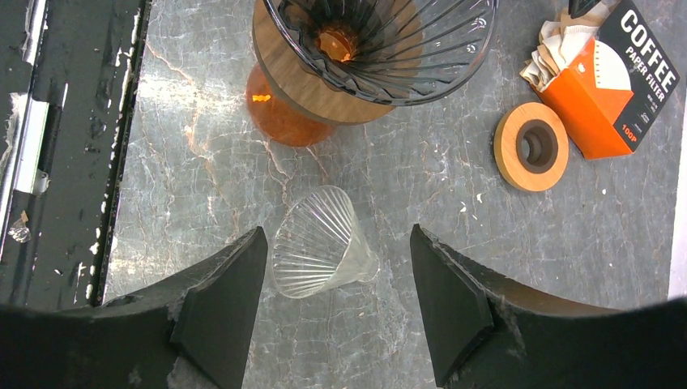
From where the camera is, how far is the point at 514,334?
0.198ft

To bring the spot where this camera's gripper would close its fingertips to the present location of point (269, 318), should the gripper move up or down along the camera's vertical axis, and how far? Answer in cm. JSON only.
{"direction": "down", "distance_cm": 9.5}

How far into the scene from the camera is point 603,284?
0.458 m

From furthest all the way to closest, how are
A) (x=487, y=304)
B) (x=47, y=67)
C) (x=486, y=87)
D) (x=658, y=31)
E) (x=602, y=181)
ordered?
(x=658, y=31) > (x=602, y=181) > (x=486, y=87) > (x=47, y=67) > (x=487, y=304)

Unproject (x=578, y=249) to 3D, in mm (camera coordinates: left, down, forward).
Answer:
(-303, 68, 444)

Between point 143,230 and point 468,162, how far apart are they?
1.074ft

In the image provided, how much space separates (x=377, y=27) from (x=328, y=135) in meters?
0.142

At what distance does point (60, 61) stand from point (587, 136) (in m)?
0.525

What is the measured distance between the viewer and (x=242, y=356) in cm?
11.4

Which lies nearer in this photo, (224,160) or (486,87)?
(224,160)

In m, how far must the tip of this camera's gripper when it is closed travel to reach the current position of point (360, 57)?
0.113

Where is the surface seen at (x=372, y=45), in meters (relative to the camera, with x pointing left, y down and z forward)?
(-0.018, -0.087, 0.204)

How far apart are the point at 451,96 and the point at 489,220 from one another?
0.145 metres

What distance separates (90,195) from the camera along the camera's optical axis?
274mm

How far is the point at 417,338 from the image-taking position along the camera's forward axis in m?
0.368

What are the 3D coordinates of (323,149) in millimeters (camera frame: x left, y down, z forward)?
(17, -44, 336)

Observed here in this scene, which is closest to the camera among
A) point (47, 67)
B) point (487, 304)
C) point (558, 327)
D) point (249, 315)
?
point (558, 327)

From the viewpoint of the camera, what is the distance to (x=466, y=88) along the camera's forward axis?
1.274ft

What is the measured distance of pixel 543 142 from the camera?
40.2 cm

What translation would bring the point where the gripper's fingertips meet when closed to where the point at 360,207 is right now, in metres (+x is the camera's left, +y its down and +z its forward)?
(-0.021, -0.006, 0.198)

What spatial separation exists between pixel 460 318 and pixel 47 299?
31.2 cm

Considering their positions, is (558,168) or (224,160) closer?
(224,160)

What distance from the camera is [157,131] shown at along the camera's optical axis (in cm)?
28.9

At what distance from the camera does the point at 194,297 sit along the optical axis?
0.077m

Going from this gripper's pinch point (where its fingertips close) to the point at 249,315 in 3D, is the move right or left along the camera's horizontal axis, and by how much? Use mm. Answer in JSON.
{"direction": "left", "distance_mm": 31}

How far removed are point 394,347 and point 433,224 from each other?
0.437 feet

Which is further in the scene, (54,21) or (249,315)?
(54,21)
